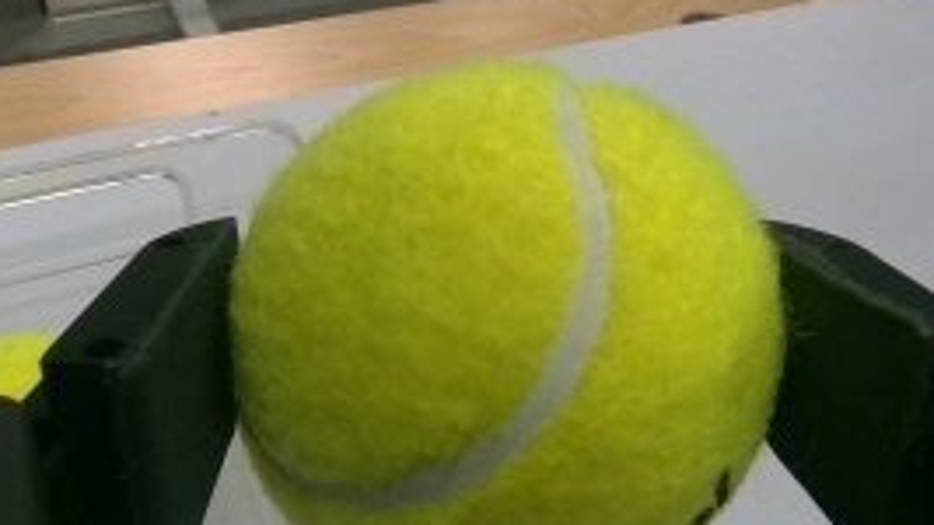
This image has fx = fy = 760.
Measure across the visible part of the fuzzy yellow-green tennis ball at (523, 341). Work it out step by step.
True size ≈ 6.6 cm
Edge pixels: (236, 341), (781, 341)
Size in the image = 781 - 236 = 545 px
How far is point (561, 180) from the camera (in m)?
0.079
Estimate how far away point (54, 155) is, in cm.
33.5
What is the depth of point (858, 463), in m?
0.085
